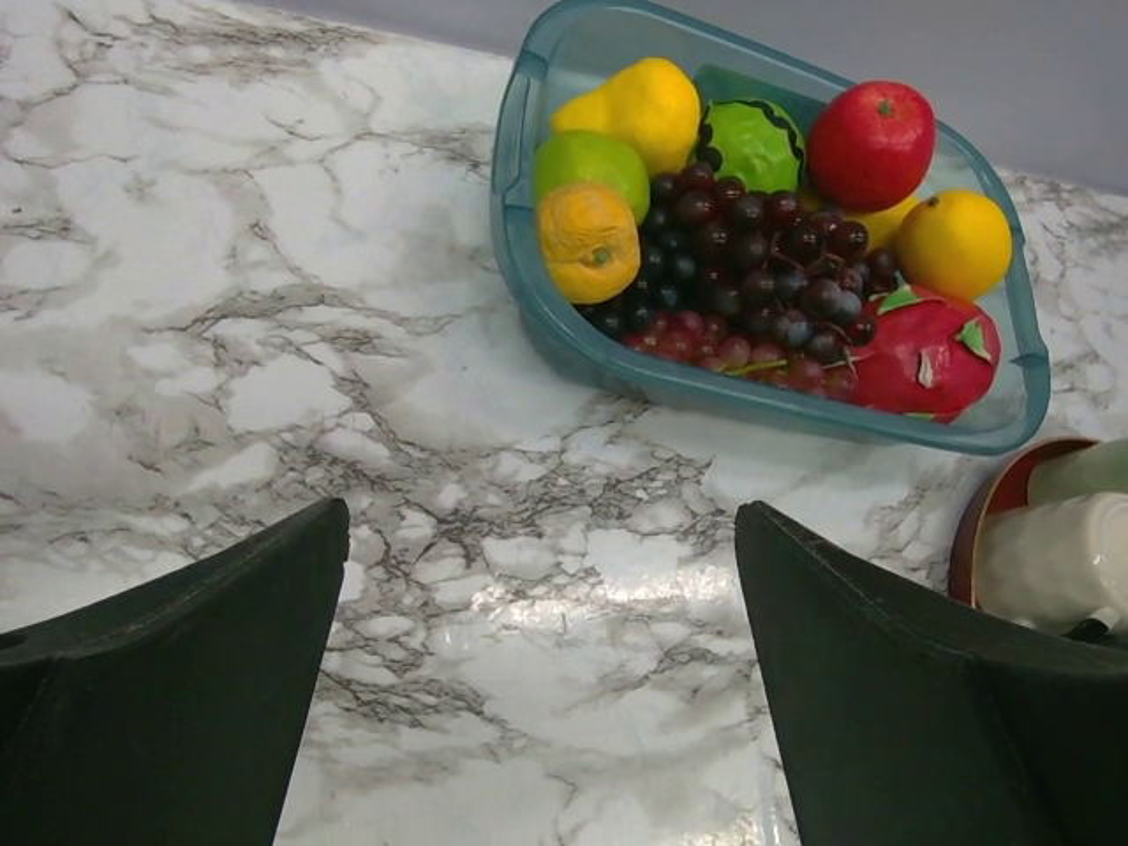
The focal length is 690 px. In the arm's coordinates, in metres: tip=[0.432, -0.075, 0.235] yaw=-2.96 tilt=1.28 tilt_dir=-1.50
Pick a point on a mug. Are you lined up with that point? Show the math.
Mug: pixel (1051, 563)
Where the gripper would land, going straight down: (402, 624)
Gap right in the image ≈ 0.375 m
Gap up in the image ≈ 0.042 m
Image right, in the arm's axes = (cos(yaw), sin(yaw)) = (cos(-2.96), sin(-2.96)) = (-0.984, -0.181)
Image up, in the arm's axes = (-sin(yaw), cos(yaw)) = (0.181, -0.984)
Move = gap right × image right + gap up × image up = 0.375 × (-0.984, -0.181) + 0.042 × (0.181, -0.984) = (-0.361, -0.109) m
Goal = tip + move = (0.432, -0.075) + (-0.361, -0.109) = (0.071, -0.184) m
Distance to move = √((-0.361)² + (-0.109)²) = 0.377 m
Lined up (within 0.02 m)? 0.377 ≥ 0.02, so no
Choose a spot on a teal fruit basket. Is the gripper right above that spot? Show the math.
Teal fruit basket: pixel (586, 39)
Where the gripper would land, going straight down: (402, 624)
Gap right in the image ≈ 0.067 m
Gap up in the image ≈ 0.331 m
Image right, in the arm's axes = (cos(yaw), sin(yaw)) = (cos(-2.96), sin(-2.96)) = (-0.984, -0.181)
Image up, in the arm's axes = (-sin(yaw), cos(yaw)) = (0.181, -0.984)
Move = gap right × image right + gap up × image up = 0.067 × (-0.984, -0.181) + 0.331 × (0.181, -0.984) = (-0.006, -0.338) m
Goal = tip + move = (0.432, -0.075) + (-0.006, -0.338) = (0.426, -0.413) m
Distance to move = √((-0.006)² + (-0.338)²) = 0.338 m
Lined up (within 0.02 m)? 0.338 ≥ 0.02, so no
